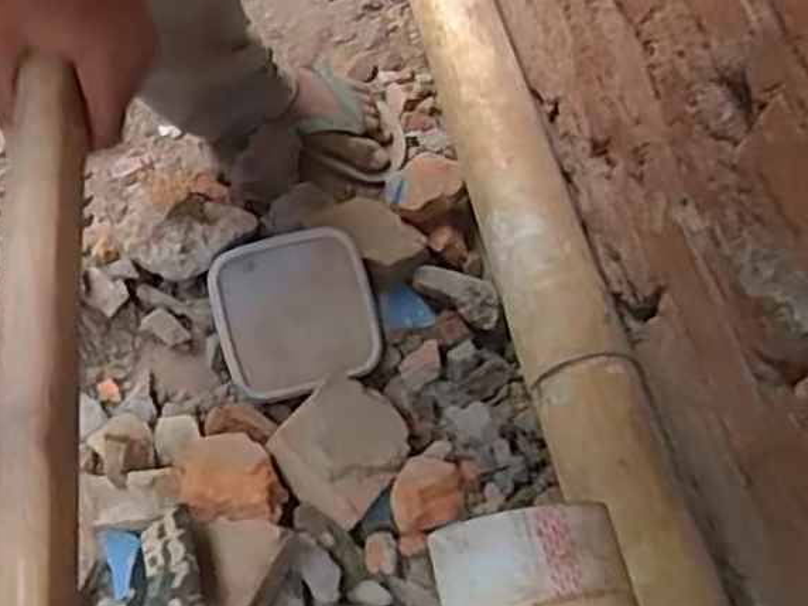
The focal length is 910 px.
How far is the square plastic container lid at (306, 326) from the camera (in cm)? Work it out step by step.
Edge pixels: (262, 238), (310, 393)
Actual span ≈ 15.8 cm
Span in pixels = sqrt((310 - 262)^2 + (393 - 238)^2) = 162 px
Distance from the camera = focal length * actual span / span in pixels = 910 * 15.8 / 162 = 88.8 cm
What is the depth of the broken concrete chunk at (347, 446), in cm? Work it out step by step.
Edge pixels: (381, 393), (300, 501)
Actual span ≈ 12.0 cm
Span in pixels = sqrt((381 - 300)^2 + (501 - 393)^2) = 135 px
Distance from the camera = focal length * actual span / span in pixels = 910 * 12.0 / 135 = 80.9 cm
